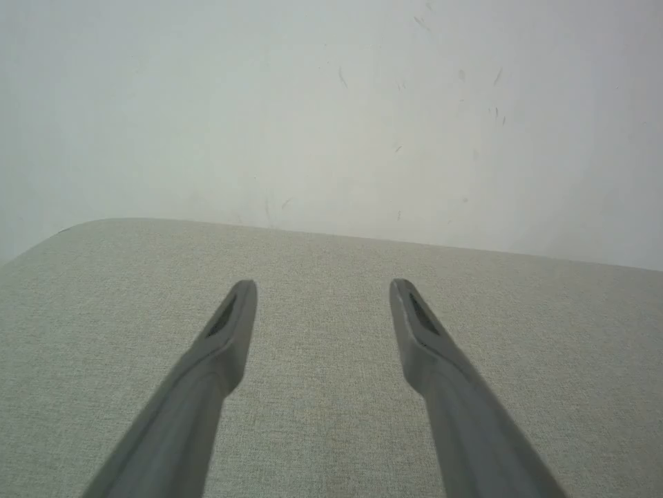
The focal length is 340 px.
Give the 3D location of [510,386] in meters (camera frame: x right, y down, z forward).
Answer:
(0.142, 0.110, 0.271)

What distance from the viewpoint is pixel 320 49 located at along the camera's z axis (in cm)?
53.6

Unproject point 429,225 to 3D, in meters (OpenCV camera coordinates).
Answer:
(0.195, -0.048, 0.686)

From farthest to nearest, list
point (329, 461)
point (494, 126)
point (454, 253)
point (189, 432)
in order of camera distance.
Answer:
point (494, 126) > point (454, 253) > point (329, 461) > point (189, 432)

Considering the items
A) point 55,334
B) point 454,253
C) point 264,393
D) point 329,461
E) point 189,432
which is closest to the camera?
point 189,432

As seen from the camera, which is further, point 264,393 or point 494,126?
point 494,126

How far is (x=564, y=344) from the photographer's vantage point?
32.2 cm

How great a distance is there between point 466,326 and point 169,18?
0.61 m

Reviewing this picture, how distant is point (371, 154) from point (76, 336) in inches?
19.79

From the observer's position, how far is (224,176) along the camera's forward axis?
63.5 centimetres

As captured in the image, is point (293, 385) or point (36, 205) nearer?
point (293, 385)

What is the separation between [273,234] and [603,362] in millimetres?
397

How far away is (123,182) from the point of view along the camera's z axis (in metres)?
0.64

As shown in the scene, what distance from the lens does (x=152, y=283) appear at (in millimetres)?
350

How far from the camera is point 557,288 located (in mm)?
423

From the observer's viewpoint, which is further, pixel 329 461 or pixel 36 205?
pixel 36 205

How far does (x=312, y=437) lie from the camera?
224 millimetres

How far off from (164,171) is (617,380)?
2.306 ft

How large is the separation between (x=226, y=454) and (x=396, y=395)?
12.1 cm

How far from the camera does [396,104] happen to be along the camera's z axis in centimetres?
57.7

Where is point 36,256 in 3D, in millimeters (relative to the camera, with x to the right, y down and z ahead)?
(-350, 10, 399)

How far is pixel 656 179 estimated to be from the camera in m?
0.64

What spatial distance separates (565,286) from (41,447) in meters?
0.53
